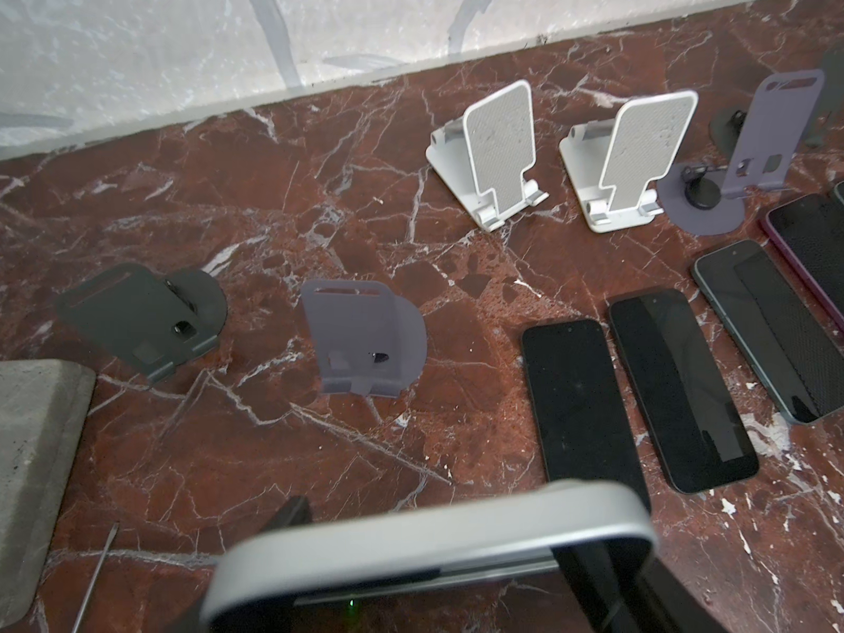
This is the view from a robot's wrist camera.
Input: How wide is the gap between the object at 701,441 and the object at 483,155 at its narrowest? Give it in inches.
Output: 4.4 inches
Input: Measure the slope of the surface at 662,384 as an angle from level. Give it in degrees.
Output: 2 deg
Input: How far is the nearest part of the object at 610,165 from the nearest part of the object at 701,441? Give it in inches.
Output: 2.5 inches
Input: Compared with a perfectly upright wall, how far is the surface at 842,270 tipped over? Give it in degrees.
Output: 88 deg
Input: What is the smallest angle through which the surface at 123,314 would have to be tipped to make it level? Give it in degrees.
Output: 67 deg
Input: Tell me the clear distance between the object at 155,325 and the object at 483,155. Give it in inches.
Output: 8.9 inches
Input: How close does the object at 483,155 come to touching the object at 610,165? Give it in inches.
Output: 1.3 inches
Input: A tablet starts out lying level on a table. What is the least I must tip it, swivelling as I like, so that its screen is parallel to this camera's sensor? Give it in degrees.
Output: 22 deg
